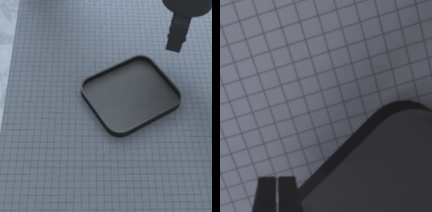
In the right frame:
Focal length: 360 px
The Euclidean distance from the tray at pixel 427,210 to the point at 372,150 measures 1.9 inches.
The tray at pixel 427,210 sits 8.3 inches from the camera.
From the point at 233,145 to the point at 409,147 it is 3.6 inches.
In camera coordinates, the point at 409,147 has a depth of 7.7 inches.
From where the picture was taken, the point at 233,145 is about 7.3 inches away.
